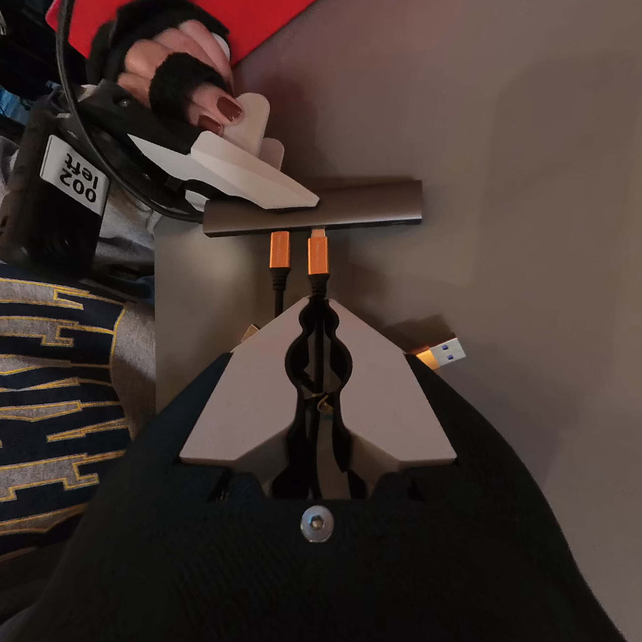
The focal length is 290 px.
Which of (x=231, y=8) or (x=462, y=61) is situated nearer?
(x=462, y=61)

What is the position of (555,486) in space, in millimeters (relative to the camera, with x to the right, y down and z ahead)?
(88, 63, 107)

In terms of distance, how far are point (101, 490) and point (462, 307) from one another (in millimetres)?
140

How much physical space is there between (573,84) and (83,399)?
0.398 meters

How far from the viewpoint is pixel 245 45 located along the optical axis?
237 mm

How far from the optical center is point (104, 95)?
137mm

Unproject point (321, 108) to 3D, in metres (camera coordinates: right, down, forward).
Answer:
(0.001, -0.144, 0.197)

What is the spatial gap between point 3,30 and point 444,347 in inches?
104.38

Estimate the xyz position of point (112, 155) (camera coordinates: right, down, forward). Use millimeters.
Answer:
(-121, -96, 168)

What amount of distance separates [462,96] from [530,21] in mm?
38

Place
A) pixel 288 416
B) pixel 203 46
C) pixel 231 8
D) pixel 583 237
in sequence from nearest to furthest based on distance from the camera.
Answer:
pixel 288 416 → pixel 583 237 → pixel 203 46 → pixel 231 8

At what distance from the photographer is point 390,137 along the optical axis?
16.6 centimetres

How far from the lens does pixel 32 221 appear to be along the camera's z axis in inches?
6.30

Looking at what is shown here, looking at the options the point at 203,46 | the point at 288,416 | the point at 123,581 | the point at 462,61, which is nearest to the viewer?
the point at 123,581

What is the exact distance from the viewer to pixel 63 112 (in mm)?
158

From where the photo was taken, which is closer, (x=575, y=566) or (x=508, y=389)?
(x=575, y=566)

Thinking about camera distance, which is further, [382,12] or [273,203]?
[382,12]

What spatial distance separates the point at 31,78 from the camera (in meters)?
1.733

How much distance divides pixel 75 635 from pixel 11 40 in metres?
2.698

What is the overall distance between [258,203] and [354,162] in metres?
0.069

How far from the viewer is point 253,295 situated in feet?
0.680

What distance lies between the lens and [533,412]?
4.50 inches

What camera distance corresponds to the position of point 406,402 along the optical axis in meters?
0.078
